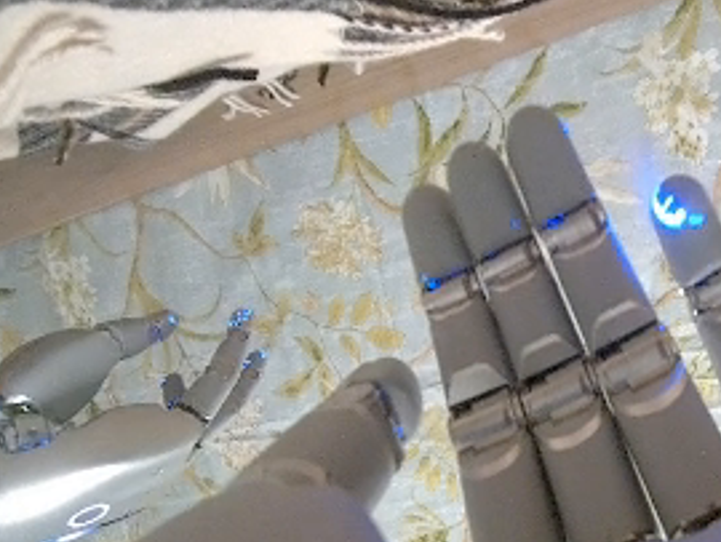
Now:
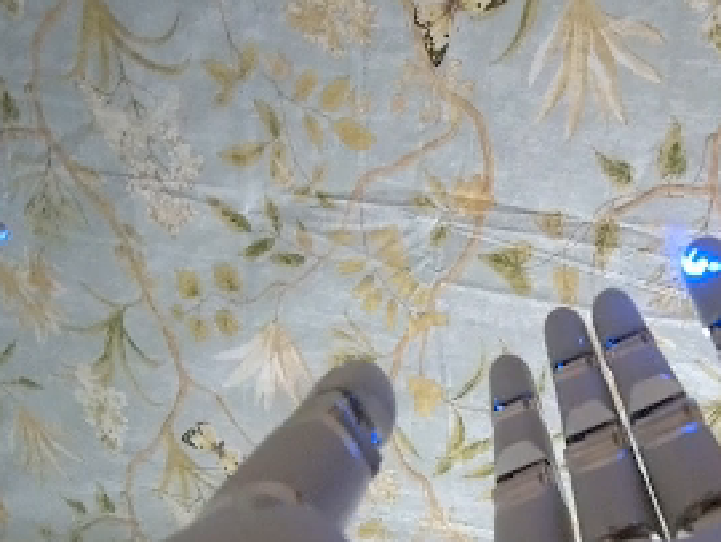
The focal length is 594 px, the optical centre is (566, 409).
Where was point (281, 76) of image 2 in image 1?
[313, 310]
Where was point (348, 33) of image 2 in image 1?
[362, 255]
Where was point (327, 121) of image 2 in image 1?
[360, 334]
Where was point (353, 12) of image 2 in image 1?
[363, 237]
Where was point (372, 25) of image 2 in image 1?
[381, 242]
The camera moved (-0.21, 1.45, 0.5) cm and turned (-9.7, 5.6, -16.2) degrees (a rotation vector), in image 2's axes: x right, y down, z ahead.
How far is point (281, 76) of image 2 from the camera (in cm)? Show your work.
Match in image 1: (313, 310)
Lens distortion: small, but non-square pixels can throw off triangulation
Estimated depth ≈ 55.2 cm
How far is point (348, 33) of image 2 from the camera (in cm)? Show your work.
Match in image 1: (362, 255)
Lens distortion: small, but non-square pixels can throw off triangulation
Estimated depth ≈ 53.1 cm
